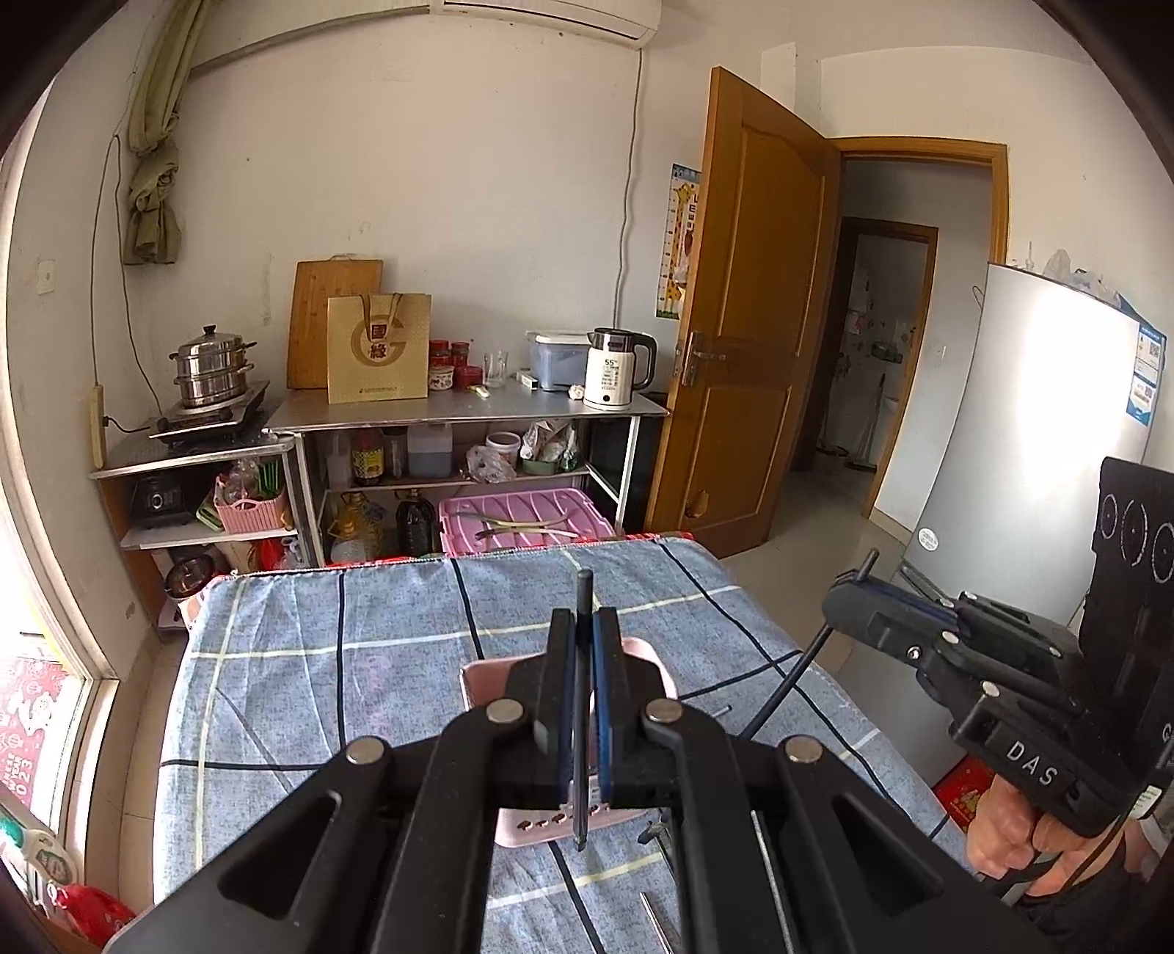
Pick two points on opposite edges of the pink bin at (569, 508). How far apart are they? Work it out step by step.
Actual size ≈ 54.0 cm
Edge pixels: (441, 528), (597, 511)
Apparent size = √((597 − 441)² + (528 − 511)²) = 157 px
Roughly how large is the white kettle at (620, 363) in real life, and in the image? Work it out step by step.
Actual size ≈ 23.7 cm
Edge pixels: (618, 408), (623, 330)
Apparent size = √((623 − 618)² + (408 − 330)²) = 78 px
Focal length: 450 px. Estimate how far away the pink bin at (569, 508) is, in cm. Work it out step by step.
Distance from the camera = focal length × actual size ÷ apparent size = 450 × 54.0 ÷ 157 = 154.8 cm
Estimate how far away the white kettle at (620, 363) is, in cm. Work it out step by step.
Distance from the camera = focal length × actual size ÷ apparent size = 450 × 23.7 ÷ 78 = 136.7 cm
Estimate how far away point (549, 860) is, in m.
0.286
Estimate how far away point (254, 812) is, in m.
0.250
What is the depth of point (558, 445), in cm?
168.2
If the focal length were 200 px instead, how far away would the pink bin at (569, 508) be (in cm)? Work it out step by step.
Distance from the camera = focal length × actual size ÷ apparent size = 200 × 54.0 ÷ 157 = 68.8 cm
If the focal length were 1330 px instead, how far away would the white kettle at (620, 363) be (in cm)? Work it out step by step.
Distance from the camera = focal length × actual size ÷ apparent size = 1330 × 23.7 ÷ 78 = 404.1 cm
